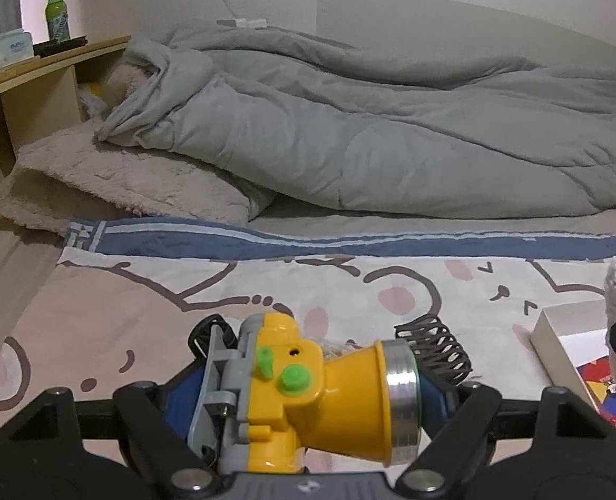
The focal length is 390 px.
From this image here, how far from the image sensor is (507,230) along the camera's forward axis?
63.1 cm

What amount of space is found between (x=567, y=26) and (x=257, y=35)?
1.020m

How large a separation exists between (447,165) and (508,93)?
0.399 meters

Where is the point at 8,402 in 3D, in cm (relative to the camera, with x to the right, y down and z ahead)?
(-30.8, 15.1, 29.5)

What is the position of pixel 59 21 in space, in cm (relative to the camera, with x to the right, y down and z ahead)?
(-70.5, -67.0, 82.1)

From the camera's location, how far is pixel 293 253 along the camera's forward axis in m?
0.563

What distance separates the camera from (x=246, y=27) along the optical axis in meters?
0.802

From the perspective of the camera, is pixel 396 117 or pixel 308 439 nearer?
pixel 308 439

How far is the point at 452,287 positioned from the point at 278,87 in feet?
1.629

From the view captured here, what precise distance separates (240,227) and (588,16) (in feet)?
4.439

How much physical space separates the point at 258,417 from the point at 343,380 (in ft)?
0.093

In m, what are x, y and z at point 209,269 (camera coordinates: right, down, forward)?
(-0.132, 0.026, 0.520)

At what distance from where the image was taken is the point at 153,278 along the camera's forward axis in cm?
49.6

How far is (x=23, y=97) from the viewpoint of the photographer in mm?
731

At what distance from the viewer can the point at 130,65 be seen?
1.928ft

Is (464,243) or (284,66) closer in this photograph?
(464,243)

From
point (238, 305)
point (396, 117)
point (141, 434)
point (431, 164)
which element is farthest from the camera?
point (396, 117)

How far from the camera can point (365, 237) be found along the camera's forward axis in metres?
0.621

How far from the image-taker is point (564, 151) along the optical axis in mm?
664

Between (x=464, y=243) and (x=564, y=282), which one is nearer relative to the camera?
(x=564, y=282)

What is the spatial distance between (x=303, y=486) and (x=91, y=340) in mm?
430

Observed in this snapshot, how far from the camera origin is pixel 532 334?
0.406 m

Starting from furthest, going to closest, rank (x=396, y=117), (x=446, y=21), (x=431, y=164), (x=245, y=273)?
(x=446, y=21) → (x=396, y=117) → (x=431, y=164) → (x=245, y=273)
